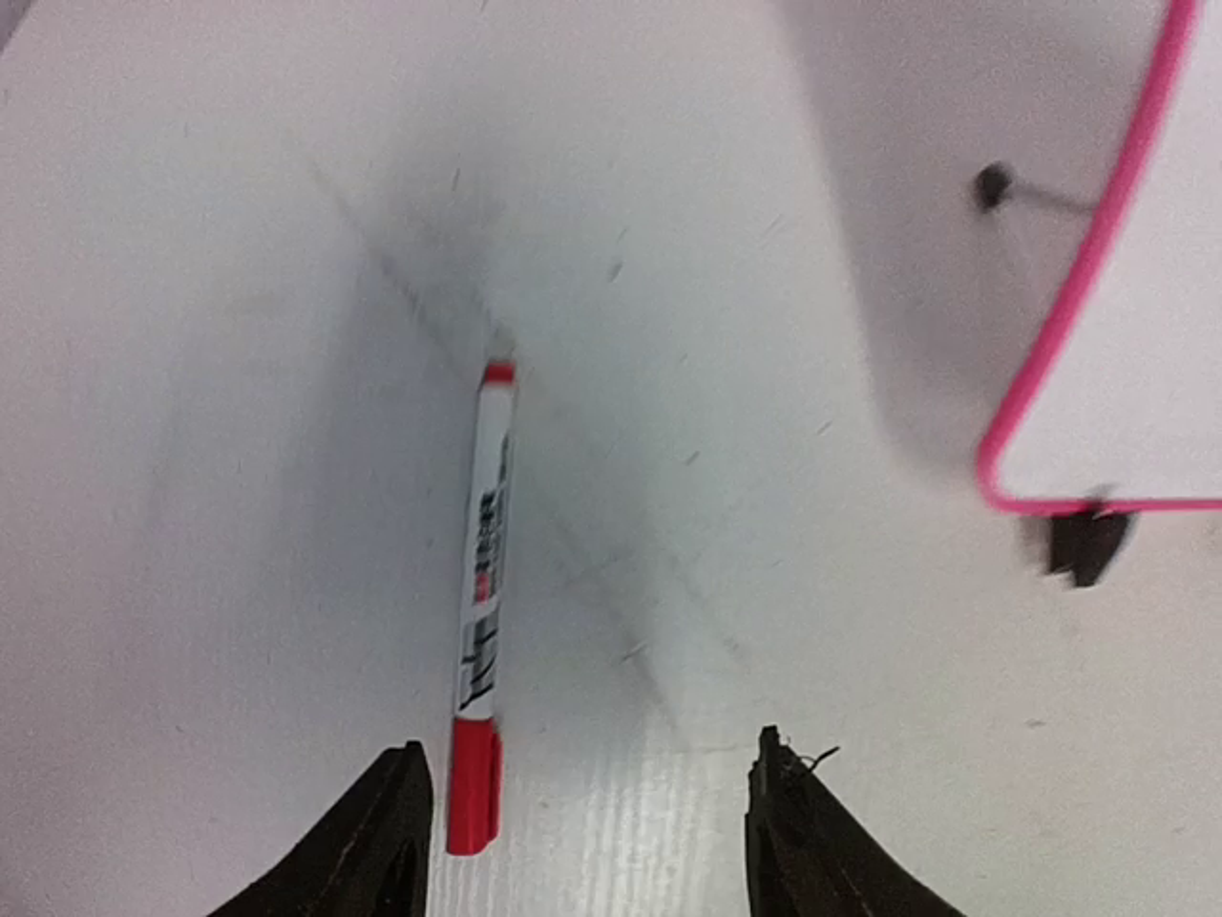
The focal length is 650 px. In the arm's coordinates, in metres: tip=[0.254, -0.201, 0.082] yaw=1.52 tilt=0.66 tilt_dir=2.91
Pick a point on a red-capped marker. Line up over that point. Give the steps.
Red-capped marker: at (482, 608)
Going straight down, the gripper lands at: (555, 689)
Gap right in the picture: about -0.020 m
Gap up in the picture: about 0.024 m
Picture right, in the arm's axes = (cos(yaw), sin(yaw)) = (cos(1.52), sin(1.52)) = (0.051, 0.999)
Picture up, in the arm's axes = (-sin(yaw), cos(yaw)) = (-0.999, 0.051)
Move = gap right * picture right + gap up * picture up = -0.020 * (0.051, 0.999) + 0.024 * (-0.999, 0.051) = (-0.025, -0.019) m
New position = tip + move = (0.254, -0.201) + (-0.025, -0.019) = (0.229, -0.220) m
Length of the move = sqrt((-0.025)^2 + (-0.019)^2) = 0.031 m
Already lined up (within 0.02 m)? 0.031 >= 0.02, so no
